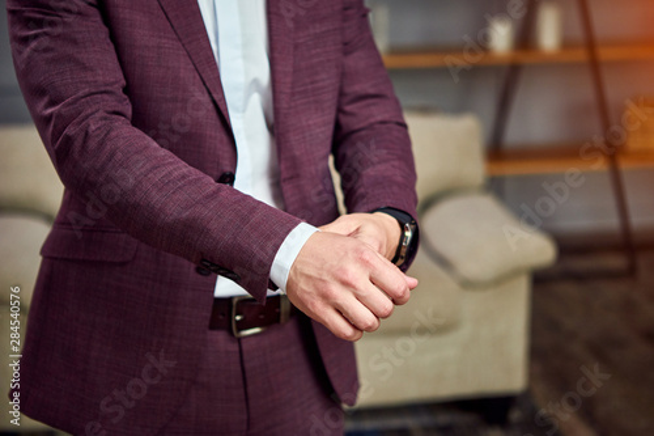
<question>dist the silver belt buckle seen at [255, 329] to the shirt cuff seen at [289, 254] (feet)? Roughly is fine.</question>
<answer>about 1 ft</answer>
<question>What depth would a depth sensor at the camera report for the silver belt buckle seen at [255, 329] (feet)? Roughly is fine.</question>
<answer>about 5 ft</answer>
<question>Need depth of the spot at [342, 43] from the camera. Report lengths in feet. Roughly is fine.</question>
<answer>about 5 ft</answer>
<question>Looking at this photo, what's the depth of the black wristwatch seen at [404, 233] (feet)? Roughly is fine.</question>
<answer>about 5 ft</answer>
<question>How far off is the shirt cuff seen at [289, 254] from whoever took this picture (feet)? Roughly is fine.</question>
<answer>about 4 ft</answer>
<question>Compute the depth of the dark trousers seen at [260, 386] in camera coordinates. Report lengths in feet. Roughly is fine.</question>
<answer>about 5 ft</answer>
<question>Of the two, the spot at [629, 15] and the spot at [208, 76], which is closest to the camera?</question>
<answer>the spot at [208, 76]</answer>
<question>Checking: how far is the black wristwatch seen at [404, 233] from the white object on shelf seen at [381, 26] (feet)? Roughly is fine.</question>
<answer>about 7 ft</answer>
